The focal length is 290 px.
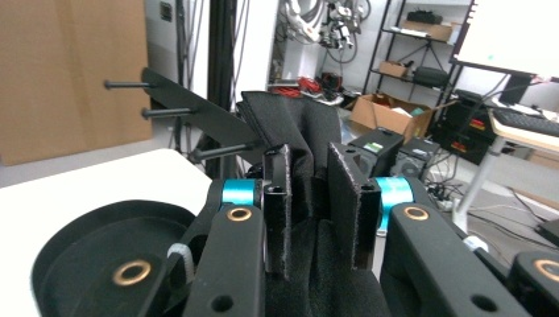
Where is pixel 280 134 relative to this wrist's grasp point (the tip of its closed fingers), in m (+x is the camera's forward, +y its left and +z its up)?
(0.017, 0.008, 0.017)

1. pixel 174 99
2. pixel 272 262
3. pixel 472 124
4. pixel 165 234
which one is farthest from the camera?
pixel 472 124

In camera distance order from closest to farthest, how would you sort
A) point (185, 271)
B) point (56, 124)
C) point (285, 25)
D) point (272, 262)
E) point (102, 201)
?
1. point (185, 271)
2. point (272, 262)
3. point (102, 201)
4. point (56, 124)
5. point (285, 25)

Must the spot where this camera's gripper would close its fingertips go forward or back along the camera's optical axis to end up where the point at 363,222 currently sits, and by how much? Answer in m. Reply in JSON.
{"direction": "back", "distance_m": 0.035}

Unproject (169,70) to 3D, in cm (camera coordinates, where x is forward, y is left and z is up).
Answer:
(198.1, 76.1, 60.5)

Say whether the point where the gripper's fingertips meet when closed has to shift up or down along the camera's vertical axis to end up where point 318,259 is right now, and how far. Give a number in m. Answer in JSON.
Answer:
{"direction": "down", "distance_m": 0.026}

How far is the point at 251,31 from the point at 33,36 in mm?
1225

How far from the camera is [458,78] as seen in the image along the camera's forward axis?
252.5cm

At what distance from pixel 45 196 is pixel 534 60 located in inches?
62.55

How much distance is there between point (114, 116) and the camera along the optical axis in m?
1.68

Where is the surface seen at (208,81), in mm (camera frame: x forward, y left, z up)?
(1237, 303, 331)

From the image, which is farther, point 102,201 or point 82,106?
point 82,106

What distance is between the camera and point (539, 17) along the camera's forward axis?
108.4cm

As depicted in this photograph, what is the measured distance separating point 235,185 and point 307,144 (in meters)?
0.05

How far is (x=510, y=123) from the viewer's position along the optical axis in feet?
3.29

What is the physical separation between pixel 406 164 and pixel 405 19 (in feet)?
6.31

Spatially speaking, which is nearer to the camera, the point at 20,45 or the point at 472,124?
the point at 20,45

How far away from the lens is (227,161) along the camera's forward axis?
9.11 inches

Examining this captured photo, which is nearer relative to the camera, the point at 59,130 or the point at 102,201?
the point at 102,201

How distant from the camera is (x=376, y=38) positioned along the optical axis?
2.80m

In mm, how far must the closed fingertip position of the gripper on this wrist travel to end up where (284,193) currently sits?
37

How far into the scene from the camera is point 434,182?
1791 millimetres

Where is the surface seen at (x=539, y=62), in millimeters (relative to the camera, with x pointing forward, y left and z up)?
(1126, -1031, 376)

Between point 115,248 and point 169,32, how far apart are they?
6.225 feet

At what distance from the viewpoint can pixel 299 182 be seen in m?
0.11

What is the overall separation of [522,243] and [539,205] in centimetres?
61.5

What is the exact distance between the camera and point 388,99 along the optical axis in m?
2.58
